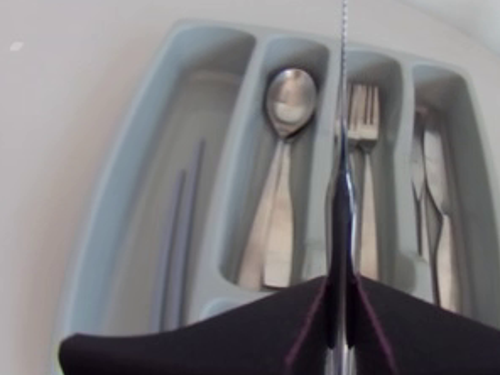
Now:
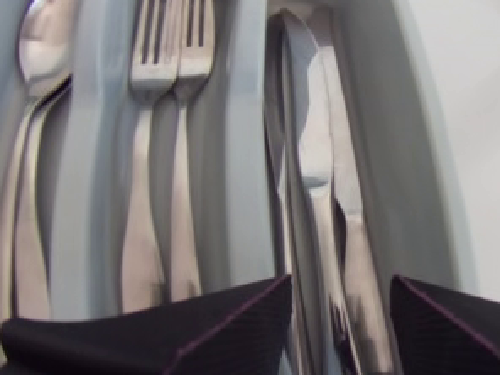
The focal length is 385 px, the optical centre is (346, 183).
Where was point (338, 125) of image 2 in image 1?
[442, 174]
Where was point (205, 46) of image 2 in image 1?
[373, 124]
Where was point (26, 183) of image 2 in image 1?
[279, 175]
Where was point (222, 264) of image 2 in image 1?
[389, 223]
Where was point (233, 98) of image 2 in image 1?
[397, 155]
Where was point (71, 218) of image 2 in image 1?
[319, 190]
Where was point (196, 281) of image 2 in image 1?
[372, 233]
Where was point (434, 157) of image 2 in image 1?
[489, 183]
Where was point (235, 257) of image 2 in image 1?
[397, 218]
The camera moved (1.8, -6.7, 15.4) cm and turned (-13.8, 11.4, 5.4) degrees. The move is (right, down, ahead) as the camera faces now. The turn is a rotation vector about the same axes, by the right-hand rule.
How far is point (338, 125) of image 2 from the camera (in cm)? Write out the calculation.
In image 1: (442, 174)
Lens distortion: small
Corrected for the turn = (442, 174) rotated by (13.8, -11.4, -5.4) degrees = (360, 75)
Disparity in y = 75 − 125 = -50 px
Pixels from centre = 75 − 183 = -108 px
Depth = (focal length × move down − pixels from centre × move ahead) ÷ disparity = (385 × (-6.7) − (-108) × 15.4) ÷ (-50) = (-2579.5 − (-1663.2)) ÷ (-50) = -916.3 ÷ (-50) = 18.3 cm
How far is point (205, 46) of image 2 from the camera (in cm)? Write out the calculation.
In image 1: (373, 124)
Lens distortion: too large to triangulate
Depth ≈ 16.6 cm
